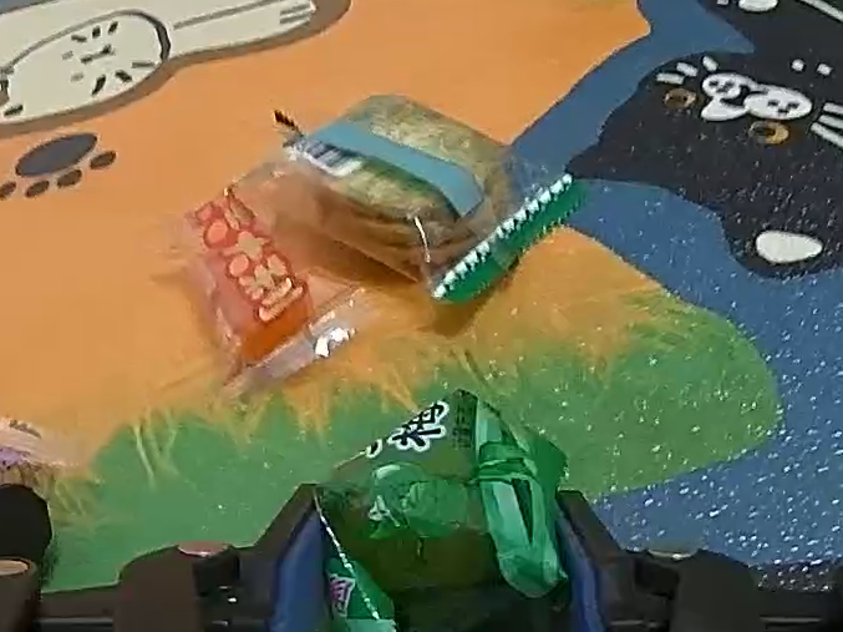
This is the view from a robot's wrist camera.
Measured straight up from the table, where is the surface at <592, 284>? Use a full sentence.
The surface at <592, 284> is 0.0 inches above the table.
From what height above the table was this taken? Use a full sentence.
The camera is 6.1 inches above the table.
